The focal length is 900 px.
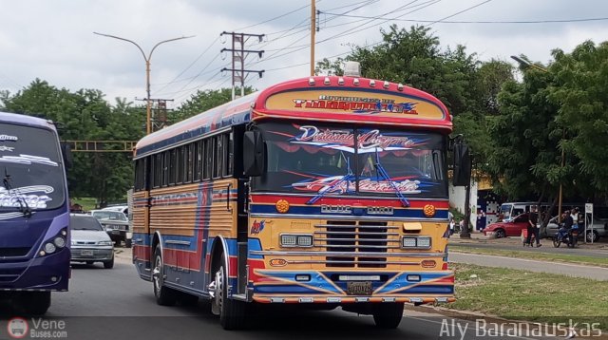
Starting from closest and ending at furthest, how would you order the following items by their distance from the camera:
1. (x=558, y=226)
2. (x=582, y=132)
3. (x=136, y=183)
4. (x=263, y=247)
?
1. (x=263, y=247)
2. (x=136, y=183)
3. (x=582, y=132)
4. (x=558, y=226)

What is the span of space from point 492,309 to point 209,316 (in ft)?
15.6

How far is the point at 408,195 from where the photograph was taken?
38.3ft

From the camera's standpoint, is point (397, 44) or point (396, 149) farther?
point (397, 44)

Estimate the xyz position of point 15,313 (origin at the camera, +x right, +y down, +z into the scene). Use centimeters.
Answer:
(-458, 229, 1424)

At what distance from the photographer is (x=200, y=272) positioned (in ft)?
44.6

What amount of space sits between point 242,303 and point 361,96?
327 cm

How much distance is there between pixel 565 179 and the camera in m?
45.2

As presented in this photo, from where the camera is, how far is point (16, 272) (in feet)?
41.3

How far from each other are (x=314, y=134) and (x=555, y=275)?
8.84m

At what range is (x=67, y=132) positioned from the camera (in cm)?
6256

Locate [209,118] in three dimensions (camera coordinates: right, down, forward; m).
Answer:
(-1.46, -0.80, 13.80)

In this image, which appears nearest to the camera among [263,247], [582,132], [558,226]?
[263,247]

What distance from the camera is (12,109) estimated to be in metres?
63.5

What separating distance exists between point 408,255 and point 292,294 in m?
1.64

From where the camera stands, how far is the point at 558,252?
111 ft

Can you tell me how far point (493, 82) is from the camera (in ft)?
236

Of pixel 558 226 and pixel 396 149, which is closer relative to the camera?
pixel 396 149

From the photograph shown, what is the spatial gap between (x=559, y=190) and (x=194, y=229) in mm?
36622

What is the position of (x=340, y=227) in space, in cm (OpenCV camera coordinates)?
(46, 73, 1131)

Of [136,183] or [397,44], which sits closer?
[136,183]

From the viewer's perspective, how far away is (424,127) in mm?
11961

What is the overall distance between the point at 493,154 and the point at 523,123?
2.30 m
